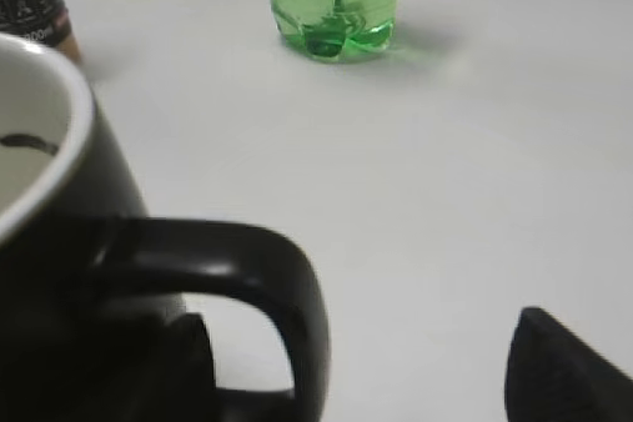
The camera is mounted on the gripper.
the mug located at x=54, y=260 lateral position vs fingertips: left 4 centimetres
claw tip to the handle located at x=280, y=299 distance: 3 centimetres
fingers-to-mug located at x=54, y=260 vertical offset, tool frame: up 4 centimetres
